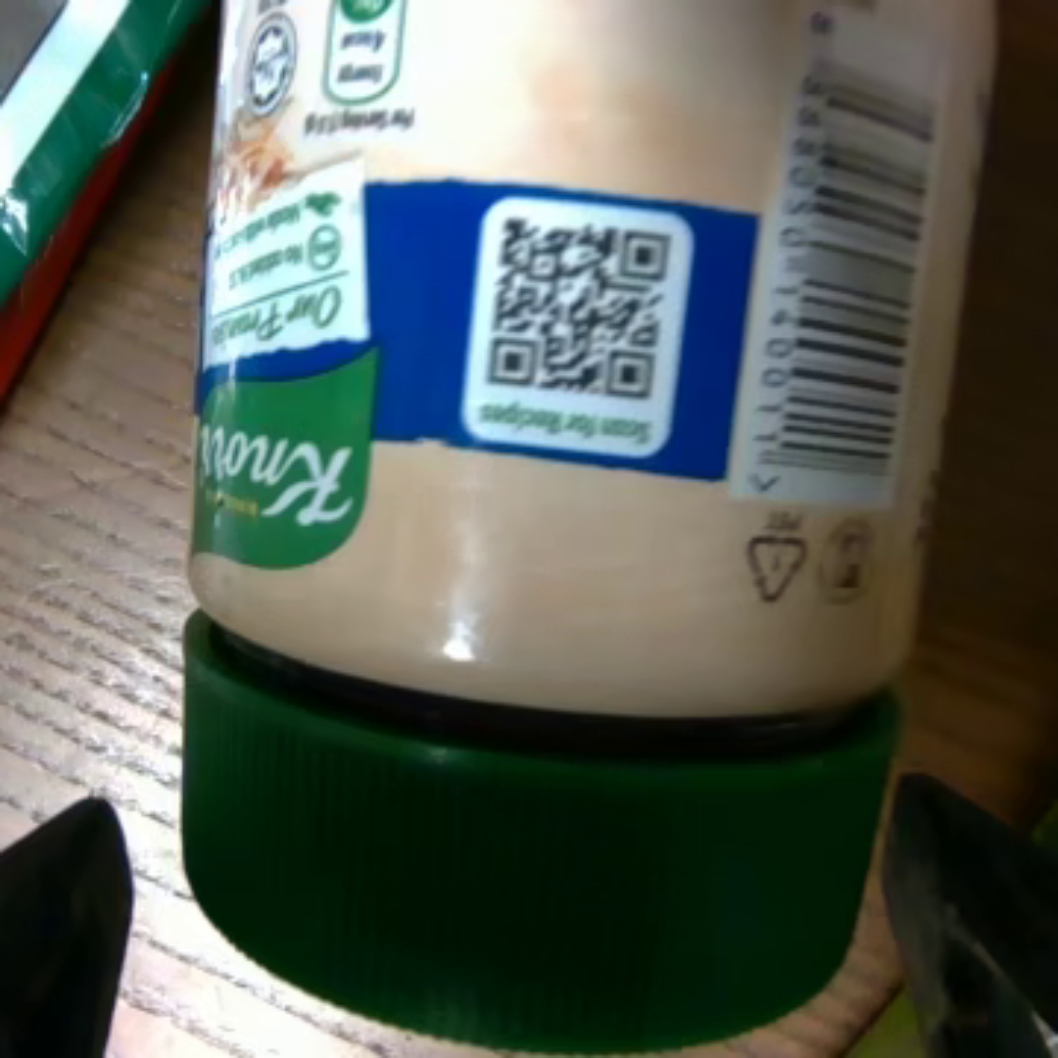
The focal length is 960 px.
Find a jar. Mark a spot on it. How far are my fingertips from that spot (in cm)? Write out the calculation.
Where the fingertips would meet: pixel (483, 875), depth: about 9.5 cm
Jar: pixel (589, 239), depth: about 5.7 cm
Forward = object depth - fingertip depth = 5.7 - 9.5 = -3.8 cm
Right of the fingertips: about 0.6 cm
Down from the fingertips: about -5.2 cm
Distance = sqrt(forward^2 + right^2 + down^2) = sqrt((-3.8)^2 + 0.6^2 + (-5.2)^2) = 6.5 cm
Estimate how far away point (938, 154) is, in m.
0.063
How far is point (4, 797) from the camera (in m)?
0.136
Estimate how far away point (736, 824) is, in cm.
6.4
